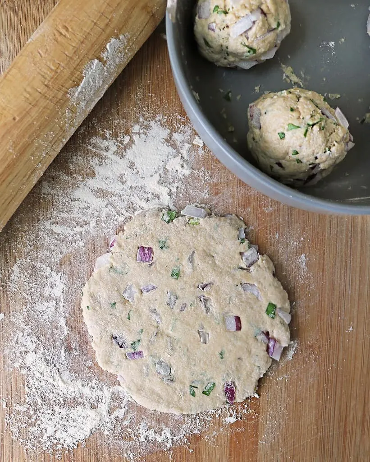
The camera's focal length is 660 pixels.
Q1. Work out how long the chopped red onion piece seen at <245, 23> is. A rough figure will do.
A1. 0.02 m

Q2. Please tell me the depth of the dough ball in bowl seen at <297, 136> as seen from the camera. A rough figure will do.
A2. 0.36 m

Q3. Is the dough ball in bowl seen at <297, 136> small enough across to fit a 0.04 m opening? Return a boolean.
A3. False

Q4. How far apart are the chopped red onion piece seen at <245, 23> and the dough ball in bowl seen at <297, 136> in real space, point to point? A rough figure will do.
A4. 0.07 m

